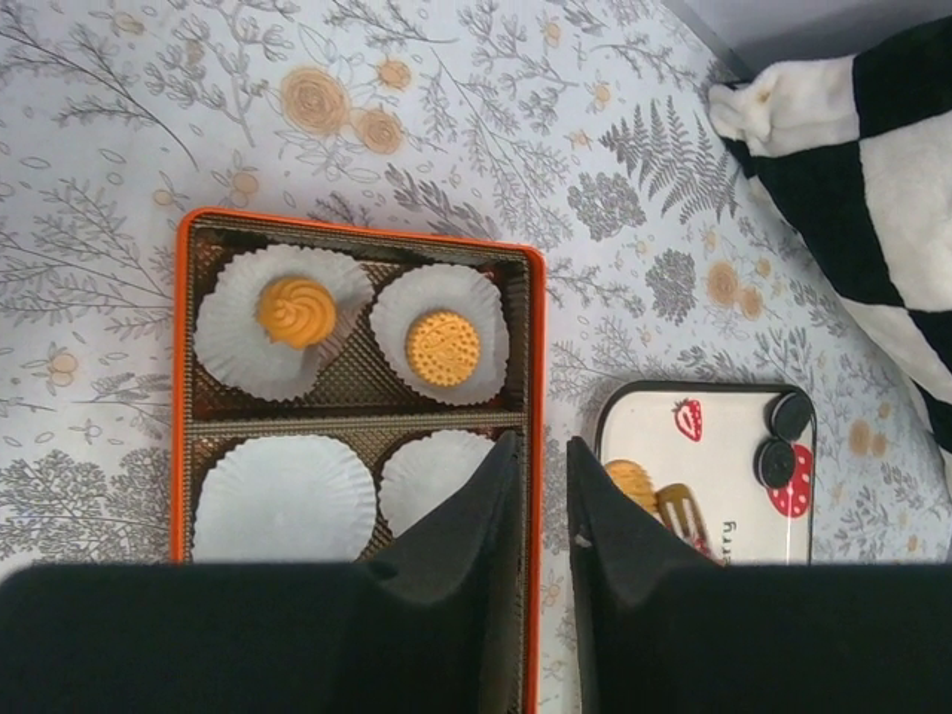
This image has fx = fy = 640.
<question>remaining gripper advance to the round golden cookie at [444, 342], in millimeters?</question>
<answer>Moving straight along its axis, the tool tip reaches the level of the round golden cookie at [444, 342] after 190 mm.</answer>
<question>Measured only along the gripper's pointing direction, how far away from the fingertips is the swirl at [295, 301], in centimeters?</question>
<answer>The approach depth from the fingertips to the swirl at [295, 301] is about 17 cm.</answer>
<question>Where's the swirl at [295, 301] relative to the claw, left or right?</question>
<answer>To reach the swirl at [295, 301], the hand has to go left.</answer>
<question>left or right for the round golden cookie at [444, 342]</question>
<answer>Horizontally, the round golden cookie at [444, 342] is offset from the gripper to the left.</answer>
